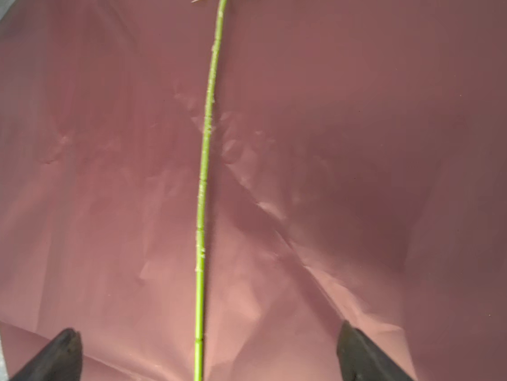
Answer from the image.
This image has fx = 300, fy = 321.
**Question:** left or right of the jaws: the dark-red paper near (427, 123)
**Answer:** right

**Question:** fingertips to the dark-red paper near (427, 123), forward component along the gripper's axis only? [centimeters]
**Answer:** 13.6

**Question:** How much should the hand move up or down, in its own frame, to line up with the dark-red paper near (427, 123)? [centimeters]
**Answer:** 2.3 up

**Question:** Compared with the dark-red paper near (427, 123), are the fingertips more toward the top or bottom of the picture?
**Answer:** bottom

